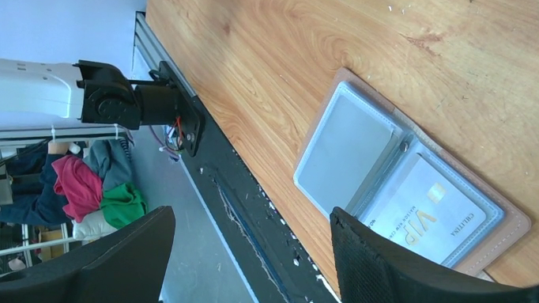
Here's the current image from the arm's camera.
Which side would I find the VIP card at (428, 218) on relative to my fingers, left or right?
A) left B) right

B)

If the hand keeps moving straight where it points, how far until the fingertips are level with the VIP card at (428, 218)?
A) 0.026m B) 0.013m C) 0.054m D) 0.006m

A)

